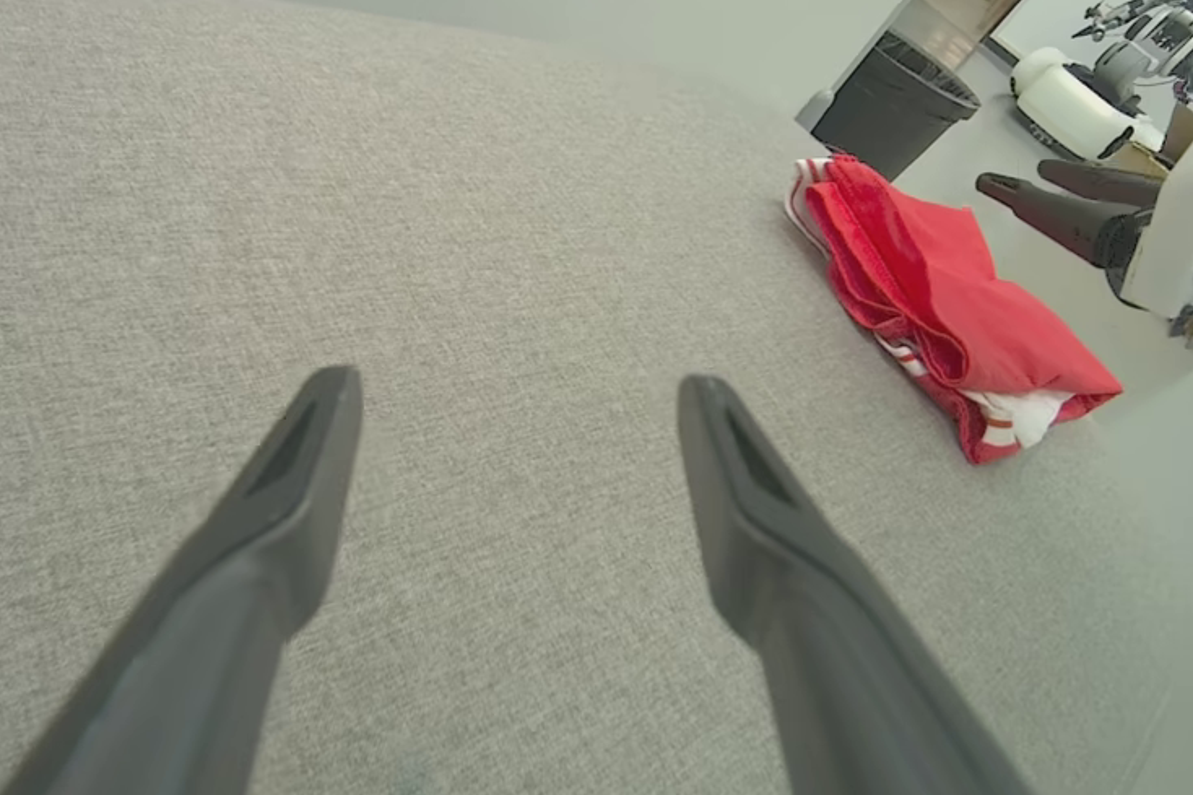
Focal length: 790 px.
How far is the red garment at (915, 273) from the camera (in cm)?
40.3
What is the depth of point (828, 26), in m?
1.084
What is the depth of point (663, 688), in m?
0.213
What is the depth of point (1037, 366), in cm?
41.6
